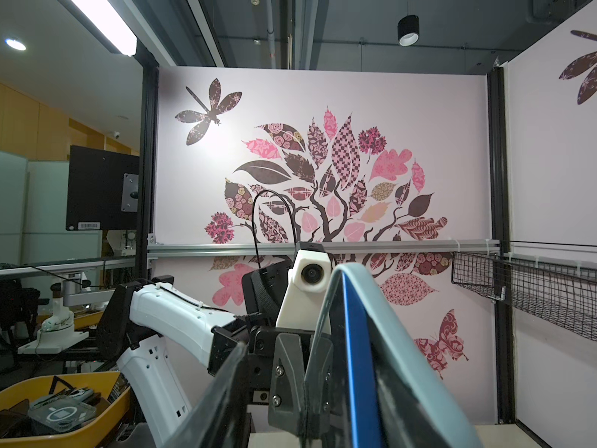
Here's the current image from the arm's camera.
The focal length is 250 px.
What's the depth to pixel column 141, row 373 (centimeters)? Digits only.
41.5

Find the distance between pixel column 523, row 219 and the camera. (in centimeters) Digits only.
66.4

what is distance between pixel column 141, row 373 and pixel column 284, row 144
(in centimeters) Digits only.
59.1

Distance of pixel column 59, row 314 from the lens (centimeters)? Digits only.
101.6

